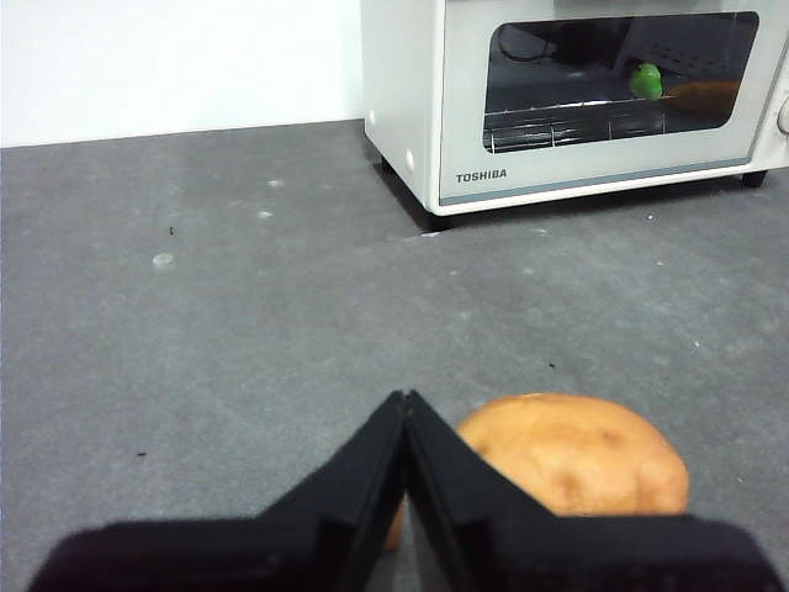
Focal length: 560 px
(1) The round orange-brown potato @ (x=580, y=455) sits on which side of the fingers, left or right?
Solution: right
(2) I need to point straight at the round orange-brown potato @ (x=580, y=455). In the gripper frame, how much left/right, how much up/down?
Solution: right 5.8 cm and down 4.4 cm
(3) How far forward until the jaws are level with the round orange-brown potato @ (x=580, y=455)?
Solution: around 5.2 cm
